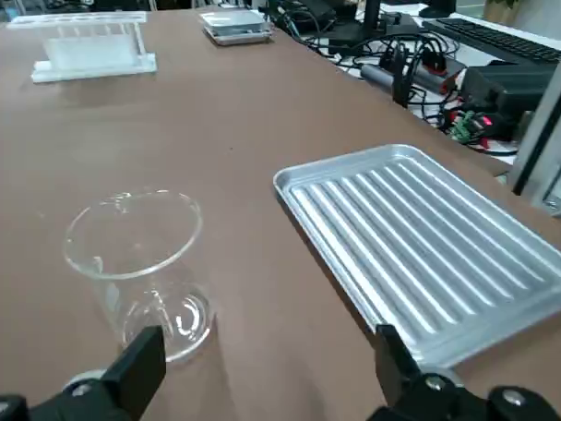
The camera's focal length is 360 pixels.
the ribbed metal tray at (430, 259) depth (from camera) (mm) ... 325
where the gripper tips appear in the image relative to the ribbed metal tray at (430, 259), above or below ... below
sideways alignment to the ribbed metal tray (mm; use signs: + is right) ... 133
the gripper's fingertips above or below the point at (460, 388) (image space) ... above
